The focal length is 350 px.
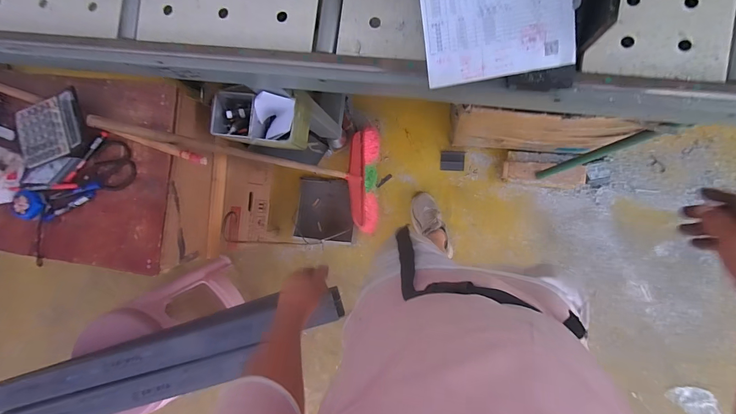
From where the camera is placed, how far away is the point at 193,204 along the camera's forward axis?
0.881m

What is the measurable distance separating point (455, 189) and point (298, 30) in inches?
35.78

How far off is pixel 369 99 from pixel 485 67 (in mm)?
853

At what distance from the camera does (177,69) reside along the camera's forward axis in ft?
2.307

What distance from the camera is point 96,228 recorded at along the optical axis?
0.792 metres

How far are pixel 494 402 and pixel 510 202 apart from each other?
117.2 cm

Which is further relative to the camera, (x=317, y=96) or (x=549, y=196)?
(x=549, y=196)

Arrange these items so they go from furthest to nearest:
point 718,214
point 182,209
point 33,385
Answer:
point 33,385 > point 182,209 > point 718,214

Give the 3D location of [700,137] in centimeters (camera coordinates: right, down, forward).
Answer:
(115.4, -24.2, 120.6)

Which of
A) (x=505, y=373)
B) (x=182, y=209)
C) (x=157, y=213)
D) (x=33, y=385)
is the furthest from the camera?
(x=33, y=385)

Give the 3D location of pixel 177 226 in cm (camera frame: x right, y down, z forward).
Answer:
(-45.5, 4.7, 83.1)

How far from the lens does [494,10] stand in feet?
1.672

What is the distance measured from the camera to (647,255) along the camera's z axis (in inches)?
49.39

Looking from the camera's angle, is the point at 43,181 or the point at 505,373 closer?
the point at 505,373

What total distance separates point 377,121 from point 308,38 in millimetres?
768

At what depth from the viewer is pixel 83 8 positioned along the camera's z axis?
0.690m

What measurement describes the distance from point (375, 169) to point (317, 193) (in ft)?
0.900

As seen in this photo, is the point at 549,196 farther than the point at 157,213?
Yes

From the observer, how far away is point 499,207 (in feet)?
4.396

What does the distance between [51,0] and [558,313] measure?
1.073m

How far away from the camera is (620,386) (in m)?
1.261

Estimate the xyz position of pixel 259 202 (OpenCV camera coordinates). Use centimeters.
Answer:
(-38.9, -1.7, 124.5)

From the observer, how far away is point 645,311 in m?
1.259
